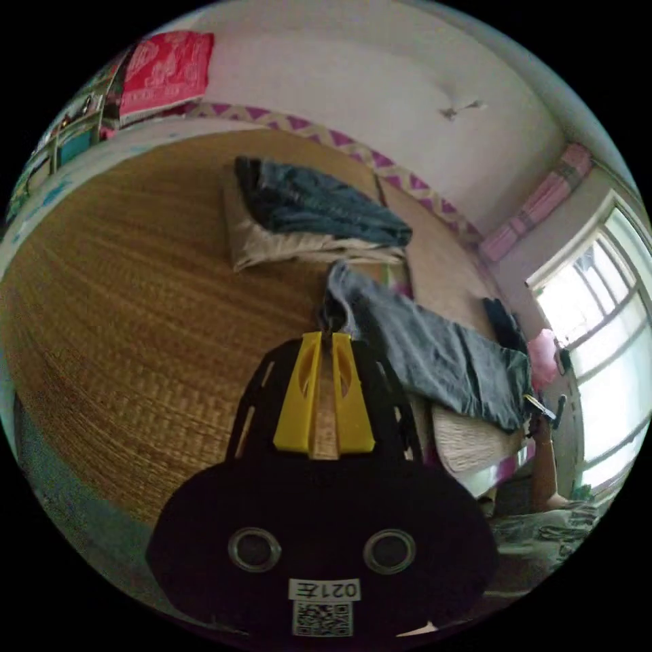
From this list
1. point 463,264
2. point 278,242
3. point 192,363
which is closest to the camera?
point 192,363

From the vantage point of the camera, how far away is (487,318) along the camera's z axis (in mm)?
781

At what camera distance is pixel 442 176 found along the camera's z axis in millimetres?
1341

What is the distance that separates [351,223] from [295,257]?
15.4cm

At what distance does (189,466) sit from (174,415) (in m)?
0.06

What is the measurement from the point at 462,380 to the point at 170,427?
0.58m

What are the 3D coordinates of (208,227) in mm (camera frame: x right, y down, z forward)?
(-229, -200, 291)

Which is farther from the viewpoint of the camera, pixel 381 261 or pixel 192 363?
pixel 381 261

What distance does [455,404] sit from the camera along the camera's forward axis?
1.193ft

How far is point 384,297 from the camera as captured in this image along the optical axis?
0.41 meters

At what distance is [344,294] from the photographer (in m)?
0.34

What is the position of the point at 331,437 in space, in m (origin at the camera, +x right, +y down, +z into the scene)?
(0.002, 0.129, 0.220)

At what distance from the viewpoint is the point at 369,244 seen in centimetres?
41.8

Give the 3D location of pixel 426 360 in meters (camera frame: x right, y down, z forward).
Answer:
(0.214, 0.060, 0.392)

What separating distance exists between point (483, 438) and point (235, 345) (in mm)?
600

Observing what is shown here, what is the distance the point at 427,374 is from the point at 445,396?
7.2cm

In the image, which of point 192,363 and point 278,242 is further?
point 278,242

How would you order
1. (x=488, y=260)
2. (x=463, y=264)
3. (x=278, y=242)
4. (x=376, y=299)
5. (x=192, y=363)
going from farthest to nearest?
(x=488, y=260) → (x=463, y=264) → (x=376, y=299) → (x=278, y=242) → (x=192, y=363)

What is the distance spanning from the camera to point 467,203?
1492 millimetres

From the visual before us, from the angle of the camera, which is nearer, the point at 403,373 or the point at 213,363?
the point at 213,363

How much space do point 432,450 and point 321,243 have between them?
17.37 inches

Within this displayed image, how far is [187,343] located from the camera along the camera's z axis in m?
0.20

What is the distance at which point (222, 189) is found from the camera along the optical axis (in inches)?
14.20
